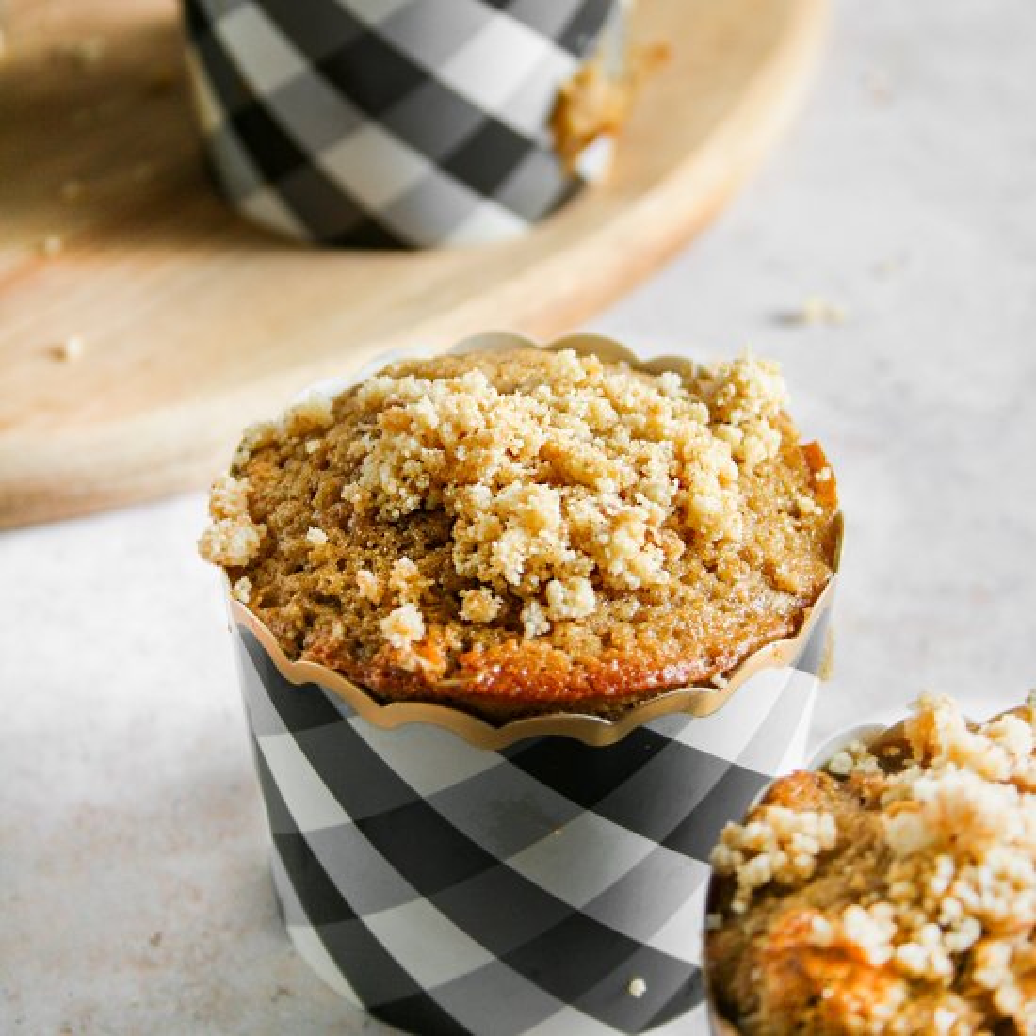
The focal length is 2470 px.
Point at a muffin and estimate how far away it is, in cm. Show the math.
Location: (528, 530)
Endpoints: (200, 547), (839, 518)
Apparent size = sqrt((839 - 200)**2 + (547 - 518)**2) = 640 px
True size ~ 7.1 cm
Depth = focal length * true size / apparent size = 2470 * 7.1 / 640 = 27.4 cm
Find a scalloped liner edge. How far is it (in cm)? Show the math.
Location: (539, 722)
Endpoints: (234, 620), (833, 586)
Apparent size = sqrt((833 - 234)**2 + (620 - 586)**2) = 600 px
True size ~ 6.3 cm
Depth = focal length * true size / apparent size = 2470 * 6.3 / 600 = 25.9 cm
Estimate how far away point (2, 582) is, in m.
0.36
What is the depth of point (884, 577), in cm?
36.6
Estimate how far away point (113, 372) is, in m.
0.39
